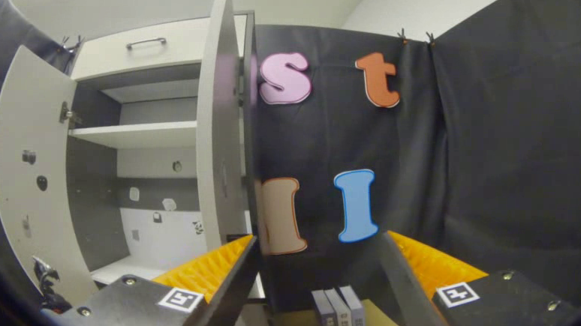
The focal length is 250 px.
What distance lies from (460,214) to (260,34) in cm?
115.0

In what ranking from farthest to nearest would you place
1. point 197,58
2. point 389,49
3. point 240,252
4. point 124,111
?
point 389,49 → point 124,111 → point 197,58 → point 240,252

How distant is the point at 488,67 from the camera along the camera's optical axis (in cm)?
59.3

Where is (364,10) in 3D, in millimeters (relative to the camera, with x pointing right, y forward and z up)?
(690, 1789, 1664)

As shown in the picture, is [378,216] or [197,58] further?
[378,216]

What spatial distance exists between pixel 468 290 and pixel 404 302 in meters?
0.037

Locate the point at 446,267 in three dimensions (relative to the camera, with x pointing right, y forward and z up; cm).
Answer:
(7.5, 9.1, -6.3)

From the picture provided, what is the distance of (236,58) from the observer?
0.415 metres

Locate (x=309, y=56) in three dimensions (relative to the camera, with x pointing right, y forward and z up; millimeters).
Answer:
(70, 865, 481)

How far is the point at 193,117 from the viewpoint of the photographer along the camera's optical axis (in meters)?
0.751

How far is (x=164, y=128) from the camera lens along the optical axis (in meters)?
0.489

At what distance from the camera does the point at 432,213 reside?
758 millimetres

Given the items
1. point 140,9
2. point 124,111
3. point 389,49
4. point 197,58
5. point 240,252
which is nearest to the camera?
point 240,252

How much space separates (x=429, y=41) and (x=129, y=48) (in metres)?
1.286

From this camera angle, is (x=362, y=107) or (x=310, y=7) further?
(x=310, y=7)

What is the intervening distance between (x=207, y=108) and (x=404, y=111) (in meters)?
0.820

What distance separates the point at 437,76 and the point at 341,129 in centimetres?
56.6

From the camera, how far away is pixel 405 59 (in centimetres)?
89.6

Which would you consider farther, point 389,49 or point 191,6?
point 191,6

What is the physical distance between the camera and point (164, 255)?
0.728 metres

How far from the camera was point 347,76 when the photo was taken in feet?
2.793

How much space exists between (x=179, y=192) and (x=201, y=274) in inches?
29.07

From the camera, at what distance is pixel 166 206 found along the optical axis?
745 mm
